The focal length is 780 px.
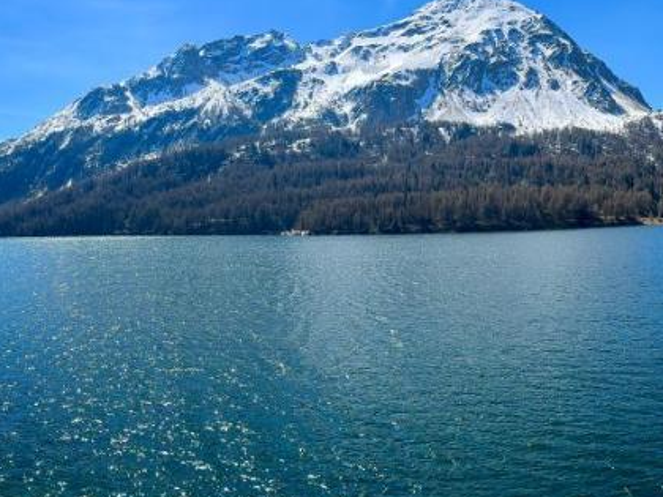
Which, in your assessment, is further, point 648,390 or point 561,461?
point 648,390

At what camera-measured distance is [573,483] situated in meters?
28.9

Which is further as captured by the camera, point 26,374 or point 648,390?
point 26,374

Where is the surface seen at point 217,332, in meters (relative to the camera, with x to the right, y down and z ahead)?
(-9.59, 7.24, 67.86)

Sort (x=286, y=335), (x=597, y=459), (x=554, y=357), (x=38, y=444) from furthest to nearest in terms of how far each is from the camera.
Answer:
(x=286, y=335) → (x=554, y=357) → (x=38, y=444) → (x=597, y=459)

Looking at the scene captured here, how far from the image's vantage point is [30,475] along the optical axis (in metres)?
32.6

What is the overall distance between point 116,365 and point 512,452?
1232 inches

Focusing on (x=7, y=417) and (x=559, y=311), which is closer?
(x=7, y=417)

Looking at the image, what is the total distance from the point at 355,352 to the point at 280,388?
10878 millimetres

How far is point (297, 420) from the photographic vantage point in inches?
1544

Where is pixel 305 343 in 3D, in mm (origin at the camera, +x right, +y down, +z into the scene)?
(-1815, 7384, 60821)

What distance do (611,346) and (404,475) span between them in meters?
27.7

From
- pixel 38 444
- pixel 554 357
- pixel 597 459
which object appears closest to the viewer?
pixel 597 459

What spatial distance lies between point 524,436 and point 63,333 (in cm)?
4695

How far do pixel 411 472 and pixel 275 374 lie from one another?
2005 centimetres

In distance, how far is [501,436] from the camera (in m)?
34.6

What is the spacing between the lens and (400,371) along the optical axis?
1914 inches

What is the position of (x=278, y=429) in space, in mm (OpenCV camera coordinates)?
(-2415, 8755, 37766)

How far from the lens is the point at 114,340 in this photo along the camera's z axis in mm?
65042

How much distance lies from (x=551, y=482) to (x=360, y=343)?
3108 centimetres

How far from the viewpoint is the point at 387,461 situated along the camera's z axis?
1272 inches

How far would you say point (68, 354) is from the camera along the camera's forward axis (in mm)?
59067

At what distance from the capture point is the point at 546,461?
102ft
